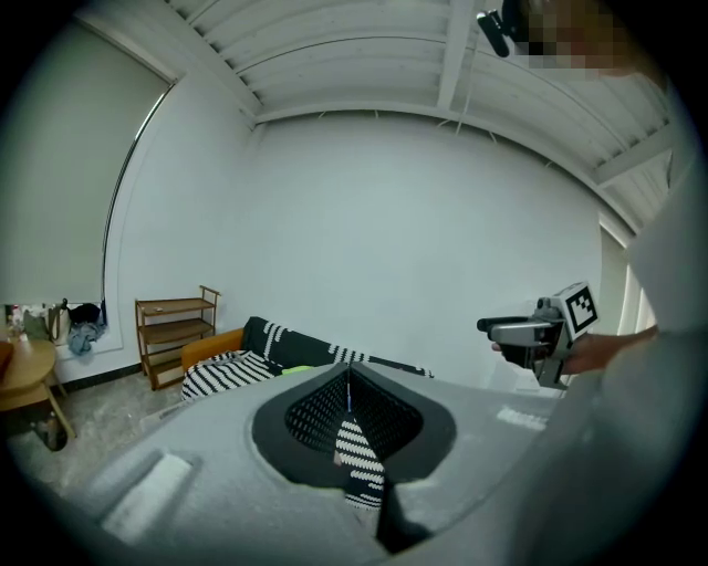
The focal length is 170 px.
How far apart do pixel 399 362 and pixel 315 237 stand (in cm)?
118.0

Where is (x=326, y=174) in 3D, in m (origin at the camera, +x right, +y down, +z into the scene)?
(-0.209, -0.935, 1.330)

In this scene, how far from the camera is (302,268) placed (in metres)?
1.347

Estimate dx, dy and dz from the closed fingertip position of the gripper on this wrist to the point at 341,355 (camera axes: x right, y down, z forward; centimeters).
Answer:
(-7.9, 51.2, 109.0)

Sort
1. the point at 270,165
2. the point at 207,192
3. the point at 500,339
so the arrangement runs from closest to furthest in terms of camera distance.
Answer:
the point at 500,339 < the point at 207,192 < the point at 270,165

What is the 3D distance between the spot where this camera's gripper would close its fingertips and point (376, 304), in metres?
1.130

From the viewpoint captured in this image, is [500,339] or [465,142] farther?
[465,142]

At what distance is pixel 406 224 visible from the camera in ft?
3.908

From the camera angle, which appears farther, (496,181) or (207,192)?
(207,192)

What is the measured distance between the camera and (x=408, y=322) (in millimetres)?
1168

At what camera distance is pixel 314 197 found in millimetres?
1347

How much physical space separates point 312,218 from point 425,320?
1196mm

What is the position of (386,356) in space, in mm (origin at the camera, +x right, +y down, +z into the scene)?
(269, 575, 1190)

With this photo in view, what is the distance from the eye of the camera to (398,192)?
1207 mm

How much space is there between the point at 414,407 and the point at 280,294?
4.829ft

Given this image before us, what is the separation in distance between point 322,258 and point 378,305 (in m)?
0.571

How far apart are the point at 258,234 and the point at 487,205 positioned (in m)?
2.008

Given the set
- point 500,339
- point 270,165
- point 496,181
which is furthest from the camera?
point 270,165

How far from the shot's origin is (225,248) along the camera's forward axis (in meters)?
1.544

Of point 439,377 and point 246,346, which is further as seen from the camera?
point 246,346

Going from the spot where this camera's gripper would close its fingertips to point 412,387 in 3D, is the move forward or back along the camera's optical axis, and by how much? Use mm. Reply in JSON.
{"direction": "back", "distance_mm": 38}

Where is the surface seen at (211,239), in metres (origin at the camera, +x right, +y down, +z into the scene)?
(-1.446, -0.428, 1.440)

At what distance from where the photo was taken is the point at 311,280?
1.328m

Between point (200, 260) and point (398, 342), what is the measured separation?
1.979 m

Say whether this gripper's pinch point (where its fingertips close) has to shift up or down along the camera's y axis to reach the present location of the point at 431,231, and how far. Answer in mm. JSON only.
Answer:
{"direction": "up", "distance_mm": 415}

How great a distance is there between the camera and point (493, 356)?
3.331 ft

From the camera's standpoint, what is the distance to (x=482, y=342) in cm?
104.4
